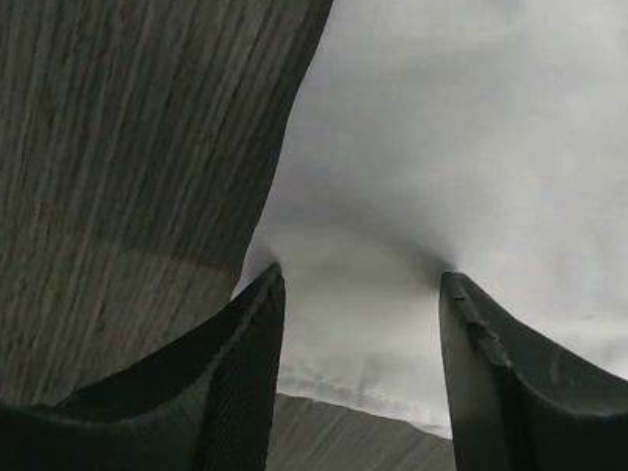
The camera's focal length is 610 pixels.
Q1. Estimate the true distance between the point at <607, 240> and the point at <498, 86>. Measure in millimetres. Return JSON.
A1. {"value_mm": 55}

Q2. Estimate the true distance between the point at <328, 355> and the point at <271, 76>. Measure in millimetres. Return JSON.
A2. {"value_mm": 87}

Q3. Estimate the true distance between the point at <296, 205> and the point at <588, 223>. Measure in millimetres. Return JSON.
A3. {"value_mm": 70}

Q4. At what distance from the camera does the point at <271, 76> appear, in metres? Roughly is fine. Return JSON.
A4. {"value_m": 0.12}

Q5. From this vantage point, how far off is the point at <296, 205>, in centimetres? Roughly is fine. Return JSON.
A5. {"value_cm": 14}

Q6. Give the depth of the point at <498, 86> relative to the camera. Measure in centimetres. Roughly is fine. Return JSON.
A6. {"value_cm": 12}

